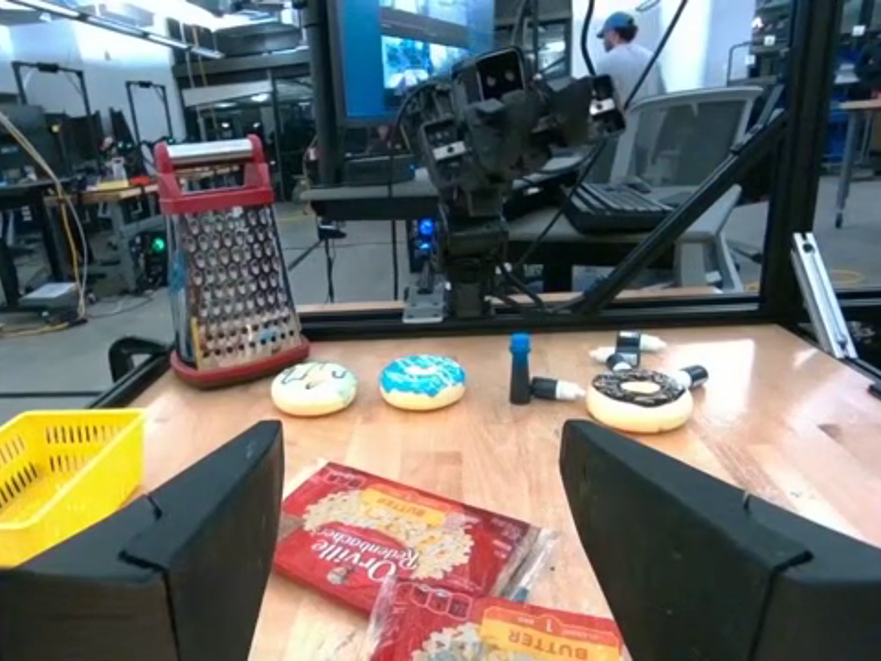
Input: Looking down the gripper's axis, how far ahead of the tips is the yellow basket @ (8, 529)?
Output: 18 cm
Input: To center the yellow basket @ (8, 529) on the gripper's axis, what sideways and vertical motion is required?
Output: left: 21 cm, then down: 16 cm
